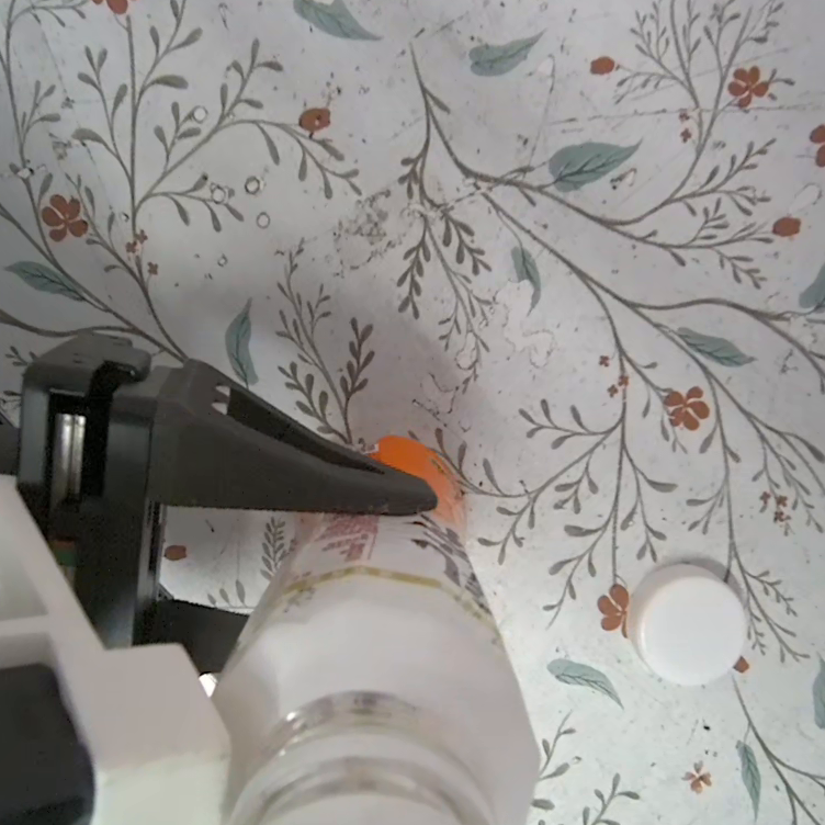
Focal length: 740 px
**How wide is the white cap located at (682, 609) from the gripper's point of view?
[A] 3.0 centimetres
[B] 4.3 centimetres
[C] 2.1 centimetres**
[B]

